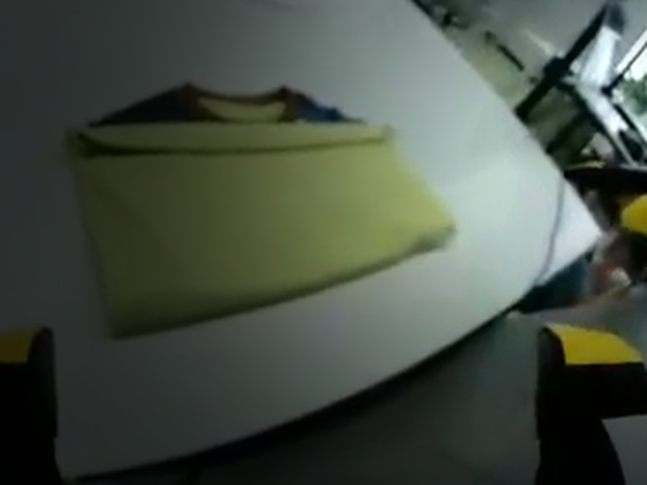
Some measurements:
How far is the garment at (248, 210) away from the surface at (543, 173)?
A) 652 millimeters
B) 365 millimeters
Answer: A) 652 millimeters
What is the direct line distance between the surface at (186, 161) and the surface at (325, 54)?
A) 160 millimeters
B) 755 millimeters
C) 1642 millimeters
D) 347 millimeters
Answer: D) 347 millimeters
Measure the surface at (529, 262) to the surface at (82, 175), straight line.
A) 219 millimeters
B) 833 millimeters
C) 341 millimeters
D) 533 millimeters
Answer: D) 533 millimeters
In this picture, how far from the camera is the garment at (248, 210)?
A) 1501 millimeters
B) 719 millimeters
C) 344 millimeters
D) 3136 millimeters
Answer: C) 344 millimeters
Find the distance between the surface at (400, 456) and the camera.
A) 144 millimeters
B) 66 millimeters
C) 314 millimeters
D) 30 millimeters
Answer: C) 314 millimeters
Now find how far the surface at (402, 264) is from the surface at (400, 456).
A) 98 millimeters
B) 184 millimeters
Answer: B) 184 millimeters
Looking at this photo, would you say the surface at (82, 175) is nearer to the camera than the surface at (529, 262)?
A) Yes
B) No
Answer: A) Yes
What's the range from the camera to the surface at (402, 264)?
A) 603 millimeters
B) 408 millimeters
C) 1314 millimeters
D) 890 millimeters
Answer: B) 408 millimeters
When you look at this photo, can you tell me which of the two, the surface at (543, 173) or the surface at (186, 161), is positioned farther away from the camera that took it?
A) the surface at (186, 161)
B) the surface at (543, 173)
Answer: B) the surface at (543, 173)
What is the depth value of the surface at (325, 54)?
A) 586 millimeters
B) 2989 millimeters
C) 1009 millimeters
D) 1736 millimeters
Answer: A) 586 millimeters
